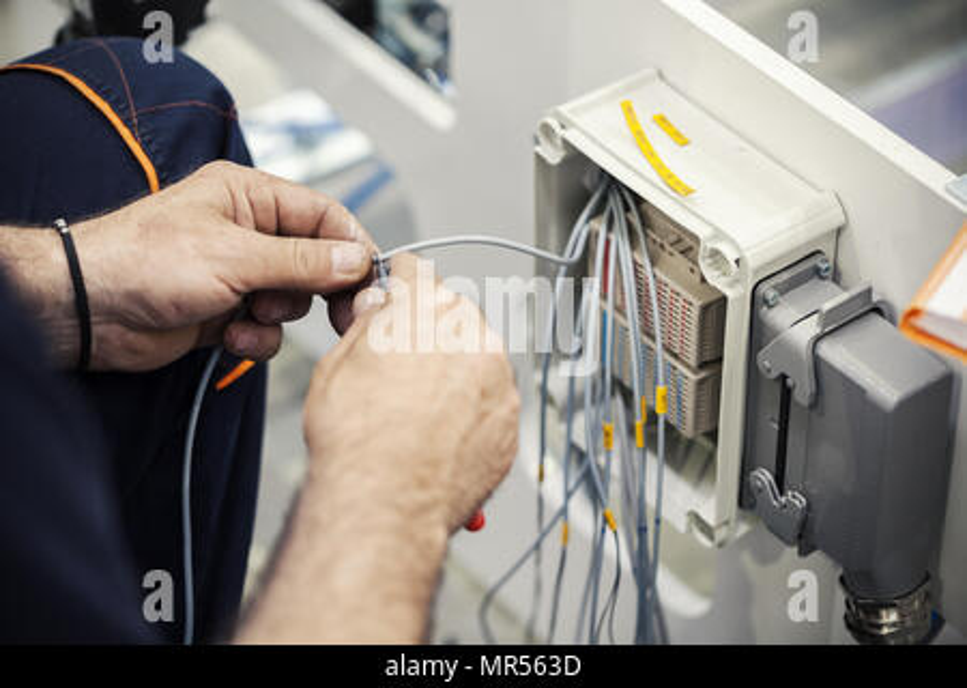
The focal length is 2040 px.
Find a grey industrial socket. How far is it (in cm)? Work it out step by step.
Pixel: (849, 443)
Opposite edges: (798, 263), (901, 641)
Apparent size = sqrt((901 - 798)^2 + (641 - 263)^2) = 392 px
True size ≈ 18.8 cm
Depth = focal length * true size / apparent size = 2040 * 18.8 / 392 = 97.8 cm
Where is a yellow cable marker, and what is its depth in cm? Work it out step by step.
Pixel: (652, 151)
Opposite edges: (622, 102), (682, 194)
Apparent size = sqrt((682 - 622)^2 + (194 - 102)^2) = 110 px
True size ≈ 5.3 cm
Depth = focal length * true size / apparent size = 2040 * 5.3 / 110 = 98.3 cm
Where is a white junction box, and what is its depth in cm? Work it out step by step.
Pixel: (712, 216)
Opposite edges: (643, 74), (733, 534)
Apparent size = sqrt((733 - 643)^2 + (534 - 74)^2) = 469 px
True size ≈ 23.0 cm
Depth = focal length * true size / apparent size = 2040 * 23.0 / 469 = 100.0 cm
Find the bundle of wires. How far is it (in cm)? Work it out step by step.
Pixel: (602, 431)
Opposite edges: (589, 641), (615, 185)
Apparent size = sqrt((615 - 589)^2 + (641 - 185)^2) = 457 px
True size ≈ 24.2 cm
Depth = focal length * true size / apparent size = 2040 * 24.2 / 457 = 108.0 cm
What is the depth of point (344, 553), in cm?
81.8
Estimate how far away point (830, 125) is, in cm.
96.0
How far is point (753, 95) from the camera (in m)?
0.996
